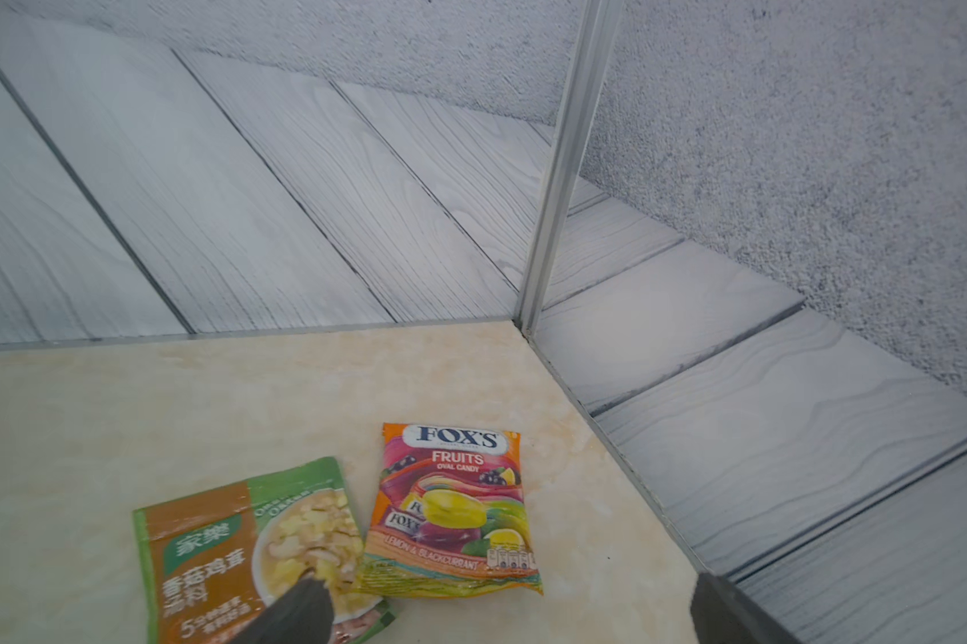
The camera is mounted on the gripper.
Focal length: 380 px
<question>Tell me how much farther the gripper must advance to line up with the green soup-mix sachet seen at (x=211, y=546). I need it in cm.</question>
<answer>roughly 11.0 centimeters</answer>
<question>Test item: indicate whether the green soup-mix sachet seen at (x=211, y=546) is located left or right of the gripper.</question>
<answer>left</answer>
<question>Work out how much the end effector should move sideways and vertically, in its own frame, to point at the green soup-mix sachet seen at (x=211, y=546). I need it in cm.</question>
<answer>left 19.9 centimeters, down 12.3 centimeters</answer>
